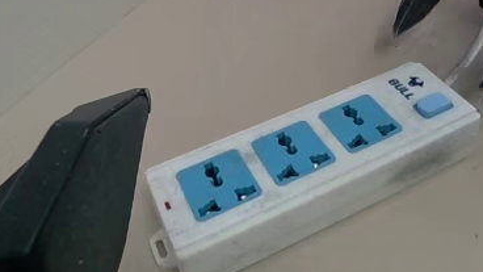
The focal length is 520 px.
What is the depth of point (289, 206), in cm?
24.2
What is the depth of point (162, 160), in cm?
29.8
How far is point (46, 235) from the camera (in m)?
0.061
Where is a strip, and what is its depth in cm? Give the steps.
Position in the image: (309, 166)
Edges: (293, 111), (340, 219)
Apparent size = √((340 - 293)² + (219 - 111)²) = 118 px
True size ≈ 6.2 cm
Depth = focal length · true size / apparent size = 520 · 6.2 / 118 = 27.3 cm
